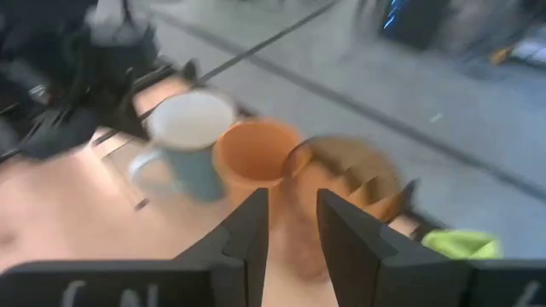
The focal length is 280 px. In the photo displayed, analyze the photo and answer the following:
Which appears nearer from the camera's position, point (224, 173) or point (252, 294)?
point (252, 294)

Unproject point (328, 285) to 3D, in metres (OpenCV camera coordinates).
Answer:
(0.062, 0.148, 0.305)

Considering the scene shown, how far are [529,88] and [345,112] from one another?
160.3 cm

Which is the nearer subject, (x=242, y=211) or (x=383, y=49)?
(x=242, y=211)

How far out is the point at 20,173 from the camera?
1.835 ft

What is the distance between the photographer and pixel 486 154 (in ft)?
5.82

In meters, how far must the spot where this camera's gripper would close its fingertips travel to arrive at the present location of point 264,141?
0.20

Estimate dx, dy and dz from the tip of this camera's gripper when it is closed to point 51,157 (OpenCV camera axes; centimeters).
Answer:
(-19.3, -1.4, 11.8)

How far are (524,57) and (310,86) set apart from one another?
6.260 feet

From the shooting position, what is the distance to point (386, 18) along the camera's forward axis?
8.615ft

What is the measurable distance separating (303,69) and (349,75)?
1.288 ft

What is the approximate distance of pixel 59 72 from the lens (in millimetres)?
237

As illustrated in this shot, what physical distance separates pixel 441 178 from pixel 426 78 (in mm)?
1090

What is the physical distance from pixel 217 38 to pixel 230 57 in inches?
15.07

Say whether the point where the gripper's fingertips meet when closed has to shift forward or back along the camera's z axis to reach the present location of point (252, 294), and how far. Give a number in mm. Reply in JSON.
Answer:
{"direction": "back", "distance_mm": 46}

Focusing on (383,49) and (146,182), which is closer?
(146,182)

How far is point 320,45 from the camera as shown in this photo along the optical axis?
265.4 centimetres

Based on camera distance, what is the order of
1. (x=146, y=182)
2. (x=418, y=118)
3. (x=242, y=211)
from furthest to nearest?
1. (x=418, y=118)
2. (x=146, y=182)
3. (x=242, y=211)

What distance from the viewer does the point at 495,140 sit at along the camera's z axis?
1.86m

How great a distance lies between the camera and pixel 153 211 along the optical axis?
515 millimetres

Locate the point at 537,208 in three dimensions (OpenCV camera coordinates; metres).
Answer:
(1.470, 0.314, 1.518)

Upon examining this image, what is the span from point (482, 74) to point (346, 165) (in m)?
2.85

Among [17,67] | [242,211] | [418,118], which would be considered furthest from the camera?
[418,118]

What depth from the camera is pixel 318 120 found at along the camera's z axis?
6.445ft

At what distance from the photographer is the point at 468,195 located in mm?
1569

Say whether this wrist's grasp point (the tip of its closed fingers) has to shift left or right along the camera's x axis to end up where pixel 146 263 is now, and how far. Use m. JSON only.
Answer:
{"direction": "left", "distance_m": 0.026}

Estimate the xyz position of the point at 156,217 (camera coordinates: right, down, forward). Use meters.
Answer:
(-0.213, 0.120, 0.508)
